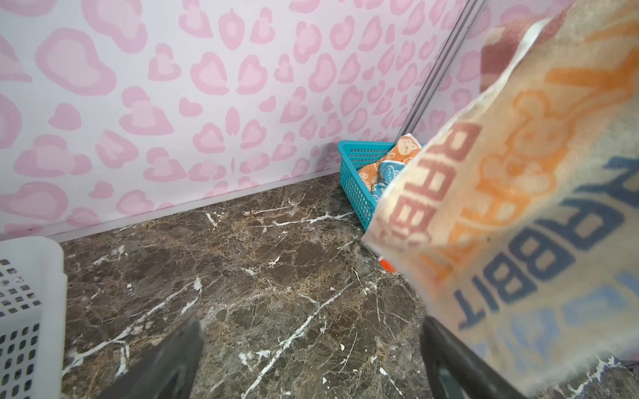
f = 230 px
What distance is point <52, 234> from the camera at in cm? Tell me briefly.
Answer: Looks like 35.8 centimetres.
Please report the distance between the lens and point <166, 104>. (Unit: cm) Tell me briefly.
Answer: Roughly 34.9 centimetres.
What distance separates point <204, 360> from the camera in cm? Tell me briefly.
Answer: Depth: 30.4 centimetres.
How far from the camera would you say point <371, 129> is in cm? Tell me briefly.
Answer: I'd estimate 70.9 centimetres.
Does point <187, 340> appear deeper in the image than point <278, 207>?
Answer: no
What is the true 3D distance from point <204, 360> to point <166, 104> in cm? Tell me briefly.
Answer: The distance is about 36.0 centimetres.
How much is the distance from point <187, 340> to point <52, 234> in cm? Tell me briefly.
Answer: I'd say 48.5 centimetres.
